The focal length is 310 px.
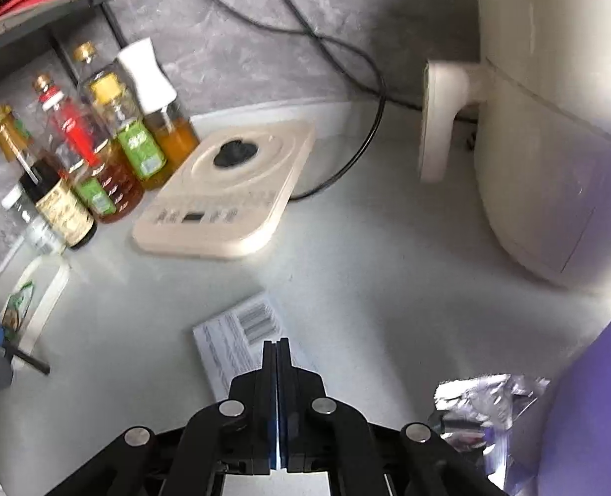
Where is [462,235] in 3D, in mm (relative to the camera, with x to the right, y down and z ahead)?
(136, -13, 239)

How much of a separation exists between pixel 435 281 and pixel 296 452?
0.185 meters

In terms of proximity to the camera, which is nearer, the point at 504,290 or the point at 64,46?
the point at 504,290

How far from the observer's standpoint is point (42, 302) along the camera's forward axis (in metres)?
0.271

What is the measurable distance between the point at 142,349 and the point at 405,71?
406 millimetres

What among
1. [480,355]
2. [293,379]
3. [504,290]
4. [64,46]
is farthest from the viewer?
[64,46]

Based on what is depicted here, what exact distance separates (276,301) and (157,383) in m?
0.117

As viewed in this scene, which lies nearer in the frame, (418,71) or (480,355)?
(480,355)

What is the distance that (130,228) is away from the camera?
1.160 feet

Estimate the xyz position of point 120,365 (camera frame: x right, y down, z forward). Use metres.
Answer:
(-0.160, 0.102, 0.217)

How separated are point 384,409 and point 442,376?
4.3 centimetres

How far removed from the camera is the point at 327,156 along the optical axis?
35.5 cm

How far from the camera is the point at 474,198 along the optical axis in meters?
0.264

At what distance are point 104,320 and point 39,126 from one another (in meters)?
0.374

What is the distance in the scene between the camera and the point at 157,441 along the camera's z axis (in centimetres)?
5.9

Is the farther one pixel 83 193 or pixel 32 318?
pixel 83 193

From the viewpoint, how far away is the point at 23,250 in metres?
0.333

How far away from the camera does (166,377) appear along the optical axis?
203mm

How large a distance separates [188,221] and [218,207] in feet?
0.109

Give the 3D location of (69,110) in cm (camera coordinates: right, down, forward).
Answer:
(-29.2, -18.6, 27.2)

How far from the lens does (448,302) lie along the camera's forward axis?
0.202m

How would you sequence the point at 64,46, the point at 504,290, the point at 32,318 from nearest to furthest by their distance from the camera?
1. the point at 504,290
2. the point at 32,318
3. the point at 64,46

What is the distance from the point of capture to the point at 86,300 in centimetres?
28.2
